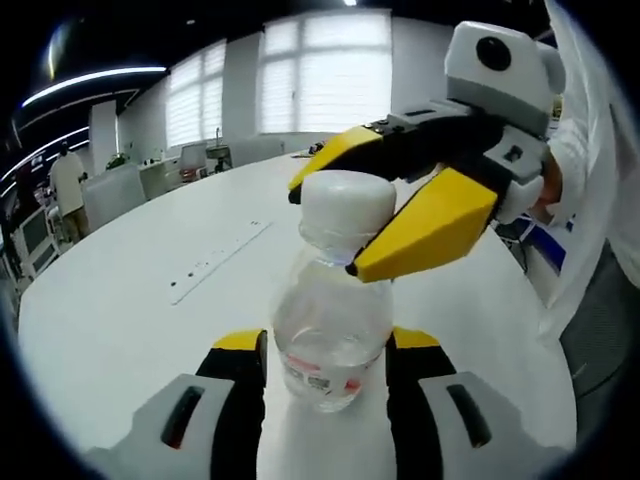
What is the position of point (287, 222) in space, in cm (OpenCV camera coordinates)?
(-8.5, -3.3, 45.3)

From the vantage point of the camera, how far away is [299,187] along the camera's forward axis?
0.270ft

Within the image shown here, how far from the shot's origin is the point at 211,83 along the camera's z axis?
231.6 centimetres

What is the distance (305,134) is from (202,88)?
2.19 m

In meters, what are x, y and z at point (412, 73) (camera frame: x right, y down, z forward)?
(0.948, -1.811, 1.651)

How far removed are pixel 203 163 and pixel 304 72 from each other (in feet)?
5.84

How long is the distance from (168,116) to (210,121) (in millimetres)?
1399

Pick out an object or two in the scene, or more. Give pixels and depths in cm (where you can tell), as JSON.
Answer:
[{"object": "bottle", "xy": [332, 330], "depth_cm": 7.4}, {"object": "worktop", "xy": [140, 300]}, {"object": "white cap", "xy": [348, 205], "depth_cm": 5.9}]

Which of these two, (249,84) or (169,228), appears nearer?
(169,228)

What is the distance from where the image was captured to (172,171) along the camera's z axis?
2246mm

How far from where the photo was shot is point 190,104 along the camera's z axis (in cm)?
256.7

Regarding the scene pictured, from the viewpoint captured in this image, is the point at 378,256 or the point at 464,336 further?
the point at 464,336

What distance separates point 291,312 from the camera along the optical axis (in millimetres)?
79

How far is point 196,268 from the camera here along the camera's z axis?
29.2 centimetres

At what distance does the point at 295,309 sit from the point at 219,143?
11.222ft

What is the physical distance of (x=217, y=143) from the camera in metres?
2.67

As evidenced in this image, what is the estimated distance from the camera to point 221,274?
285 millimetres

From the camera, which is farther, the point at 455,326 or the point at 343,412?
the point at 455,326
